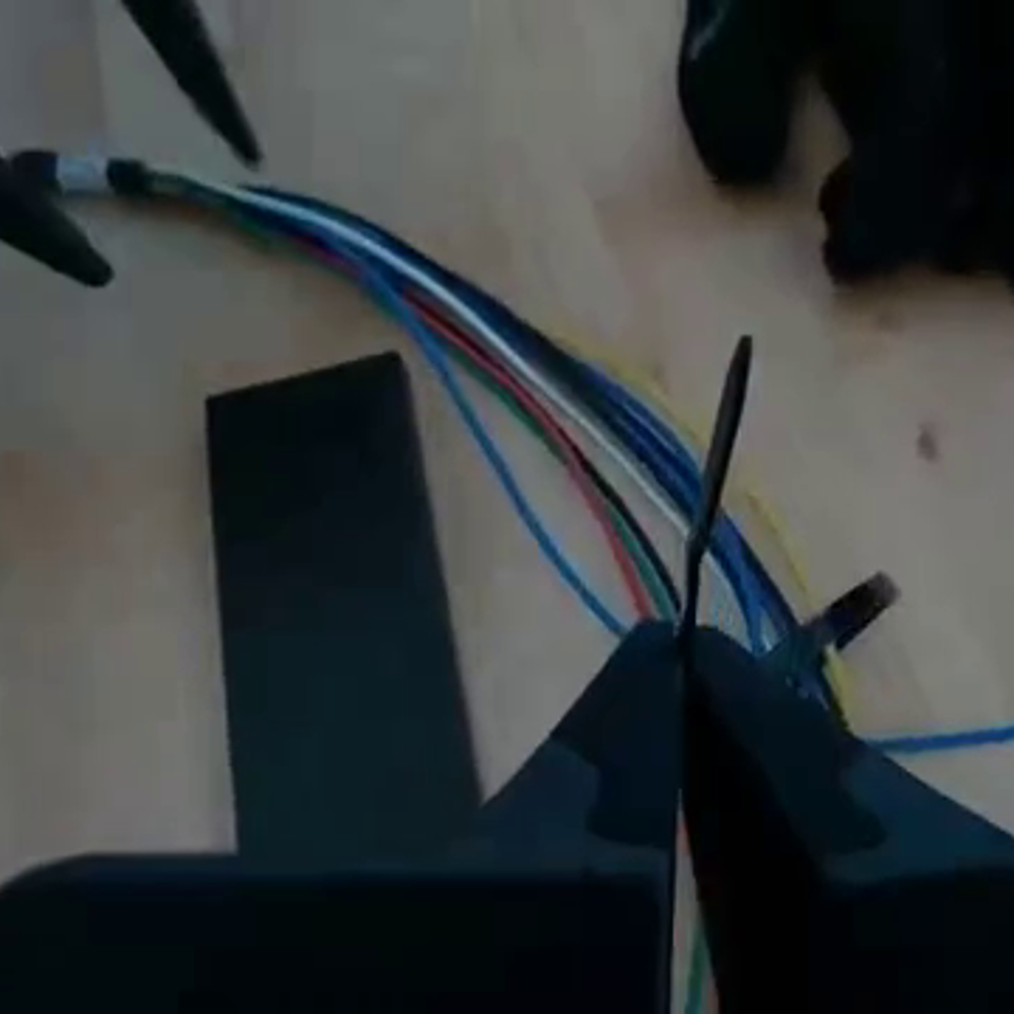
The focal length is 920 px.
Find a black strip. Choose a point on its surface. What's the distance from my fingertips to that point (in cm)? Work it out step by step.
Where the fingertips would meet: pixel (683, 667), depth ≈ 10.9 cm
Black strip: pixel (347, 730), depth ≈ 20.6 cm
Forward = object depth - fingertip depth = 20.6 - 10.9 = 9.7 cm
Right of the fingertips ≈ -6.6 cm
Down from the fingertips ≈ 3.1 cm
Straight-line distance = √(forward² + right² + down²) = √(9.7² + (-6.6)² + 3.1²) = 12.1 cm
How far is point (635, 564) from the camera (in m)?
0.221
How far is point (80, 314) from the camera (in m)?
0.259
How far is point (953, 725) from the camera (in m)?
0.202
